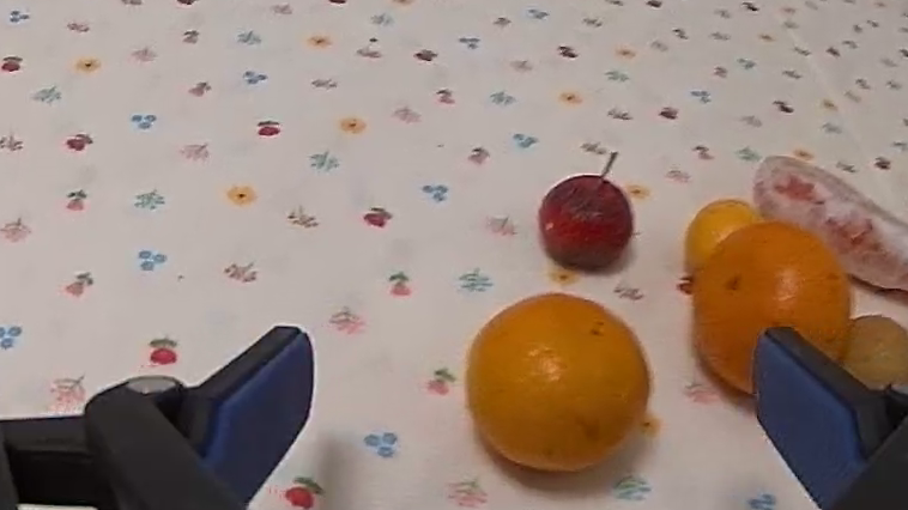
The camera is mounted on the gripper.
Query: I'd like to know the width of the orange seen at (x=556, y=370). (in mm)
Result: 38 mm.
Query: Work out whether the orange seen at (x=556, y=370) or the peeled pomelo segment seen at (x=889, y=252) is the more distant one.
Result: The peeled pomelo segment.
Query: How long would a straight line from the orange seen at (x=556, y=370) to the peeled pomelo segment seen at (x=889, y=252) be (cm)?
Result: 13.2 cm.
